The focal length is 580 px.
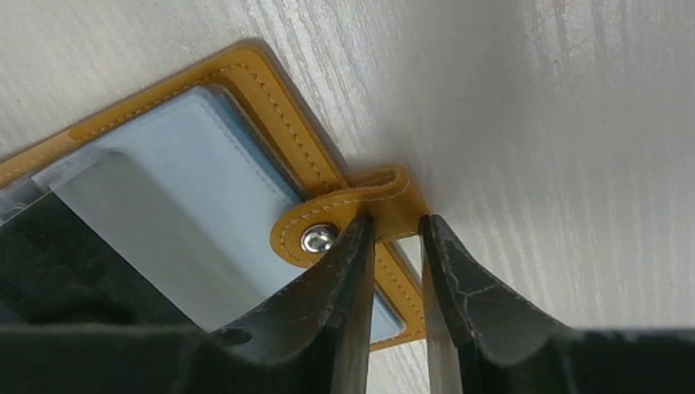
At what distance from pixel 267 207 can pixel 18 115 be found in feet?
0.22

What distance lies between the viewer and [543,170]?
0.462 ft

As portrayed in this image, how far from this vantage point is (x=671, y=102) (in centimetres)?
12.4

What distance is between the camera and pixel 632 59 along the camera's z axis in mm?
120

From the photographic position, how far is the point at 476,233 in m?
0.16

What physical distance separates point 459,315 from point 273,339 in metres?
0.03

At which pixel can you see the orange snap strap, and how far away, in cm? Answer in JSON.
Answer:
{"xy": [372, 205], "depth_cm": 15.0}

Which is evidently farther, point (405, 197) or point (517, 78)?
point (405, 197)

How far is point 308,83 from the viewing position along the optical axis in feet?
0.45

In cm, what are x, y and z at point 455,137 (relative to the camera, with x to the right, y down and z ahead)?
(2.7, -1.5, 13.9)

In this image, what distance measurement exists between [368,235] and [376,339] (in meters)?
0.06

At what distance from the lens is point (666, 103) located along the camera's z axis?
0.12 m

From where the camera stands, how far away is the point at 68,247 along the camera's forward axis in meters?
0.17

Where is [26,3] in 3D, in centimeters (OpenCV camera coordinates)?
(-7.3, -4.4, 13.6)

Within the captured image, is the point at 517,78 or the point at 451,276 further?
the point at 517,78

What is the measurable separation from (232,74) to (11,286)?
3.92 inches

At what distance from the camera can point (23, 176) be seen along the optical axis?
6.49 inches

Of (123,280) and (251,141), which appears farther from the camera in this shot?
(123,280)
